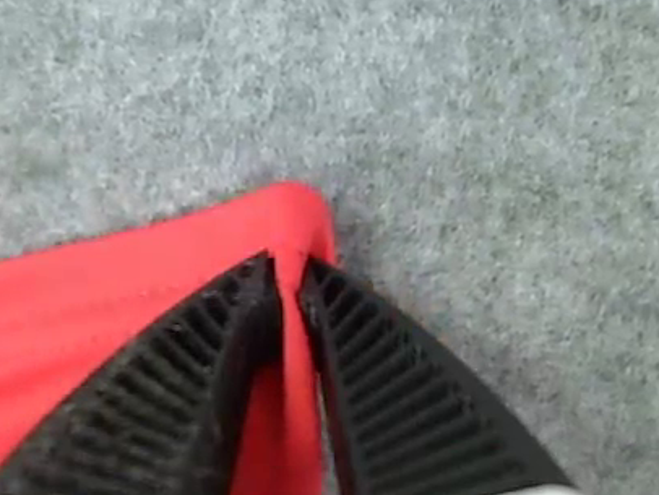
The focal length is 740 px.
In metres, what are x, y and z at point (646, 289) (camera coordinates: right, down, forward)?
(0.060, 0.008, 0.143)

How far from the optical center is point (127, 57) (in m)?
0.124

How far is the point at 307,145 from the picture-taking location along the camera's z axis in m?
0.131

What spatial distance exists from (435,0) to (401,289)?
2.06 inches

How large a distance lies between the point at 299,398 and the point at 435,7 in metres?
0.072

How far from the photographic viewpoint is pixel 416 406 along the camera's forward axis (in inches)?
3.87

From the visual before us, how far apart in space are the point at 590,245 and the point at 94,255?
0.090 meters

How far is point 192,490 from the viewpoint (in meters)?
0.090

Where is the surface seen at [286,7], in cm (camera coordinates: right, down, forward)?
(-0.7, -4.2, 12.5)

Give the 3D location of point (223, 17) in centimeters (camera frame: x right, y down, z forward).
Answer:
(-1.8, -4.0, 12.5)

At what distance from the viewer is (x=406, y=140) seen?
0.132 meters

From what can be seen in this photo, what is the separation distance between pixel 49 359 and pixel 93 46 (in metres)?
0.054

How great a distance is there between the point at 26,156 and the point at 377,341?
0.222ft

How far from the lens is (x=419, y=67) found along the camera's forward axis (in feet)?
0.426

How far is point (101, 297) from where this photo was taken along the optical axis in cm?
12.8

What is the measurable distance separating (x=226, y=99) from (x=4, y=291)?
5.0 cm

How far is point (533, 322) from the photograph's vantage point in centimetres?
14.1

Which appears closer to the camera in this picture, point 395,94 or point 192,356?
point 192,356

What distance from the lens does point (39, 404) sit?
0.125 meters

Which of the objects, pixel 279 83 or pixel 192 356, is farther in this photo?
pixel 279 83
